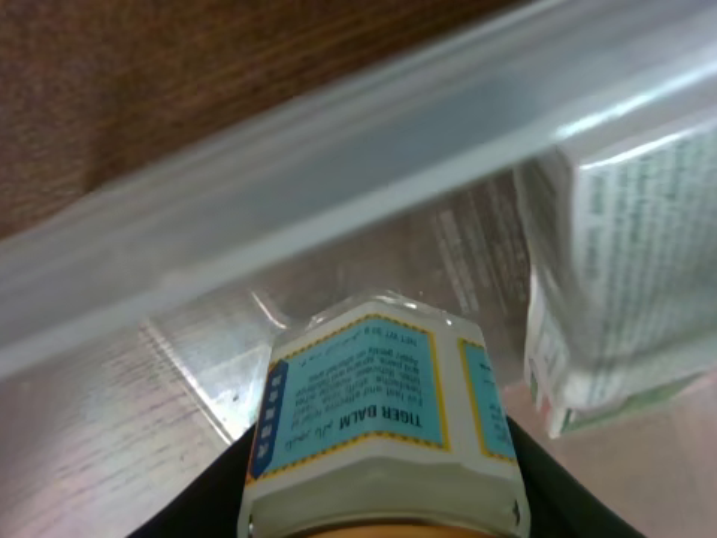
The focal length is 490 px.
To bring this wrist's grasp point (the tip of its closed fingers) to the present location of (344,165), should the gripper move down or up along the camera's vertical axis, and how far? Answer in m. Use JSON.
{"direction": "up", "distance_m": 0.061}

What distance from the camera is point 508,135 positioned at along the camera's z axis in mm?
126

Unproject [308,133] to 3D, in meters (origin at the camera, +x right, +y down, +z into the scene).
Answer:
(-0.012, -0.034, 0.124)

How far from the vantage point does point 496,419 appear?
7.2 centimetres

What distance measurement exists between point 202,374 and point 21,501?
8.7cm

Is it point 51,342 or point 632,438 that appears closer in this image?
point 51,342

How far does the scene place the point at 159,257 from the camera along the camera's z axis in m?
0.137

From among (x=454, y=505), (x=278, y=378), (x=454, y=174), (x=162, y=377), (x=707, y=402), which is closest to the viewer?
(x=454, y=505)

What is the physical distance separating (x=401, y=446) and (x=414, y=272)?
8.6cm

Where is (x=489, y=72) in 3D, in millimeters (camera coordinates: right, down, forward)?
(33, -49, 119)

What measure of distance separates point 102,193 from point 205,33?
0.049 metres

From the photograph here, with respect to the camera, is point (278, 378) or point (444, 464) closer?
point (444, 464)

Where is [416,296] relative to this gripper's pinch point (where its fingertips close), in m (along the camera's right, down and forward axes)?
(0.012, -0.026, 0.052)

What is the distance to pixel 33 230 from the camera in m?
0.131

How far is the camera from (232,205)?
5.18 inches

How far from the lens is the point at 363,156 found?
0.127 meters

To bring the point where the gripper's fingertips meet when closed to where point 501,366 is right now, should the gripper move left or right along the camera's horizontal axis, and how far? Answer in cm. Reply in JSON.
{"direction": "right", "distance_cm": 4.4}

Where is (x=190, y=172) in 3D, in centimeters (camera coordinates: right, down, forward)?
(-4.3, -2.5, 12.7)

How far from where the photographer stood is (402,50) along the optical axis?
11.6cm

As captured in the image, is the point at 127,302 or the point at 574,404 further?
the point at 127,302

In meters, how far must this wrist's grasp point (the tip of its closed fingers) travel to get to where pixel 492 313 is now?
0.071

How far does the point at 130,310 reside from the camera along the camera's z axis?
0.473 feet

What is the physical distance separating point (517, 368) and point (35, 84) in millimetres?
158

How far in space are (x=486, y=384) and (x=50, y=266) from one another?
12.2cm

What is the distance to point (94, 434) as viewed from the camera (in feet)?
0.540

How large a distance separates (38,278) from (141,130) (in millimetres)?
53

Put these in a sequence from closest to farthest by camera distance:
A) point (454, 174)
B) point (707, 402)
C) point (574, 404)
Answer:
point (574, 404), point (454, 174), point (707, 402)
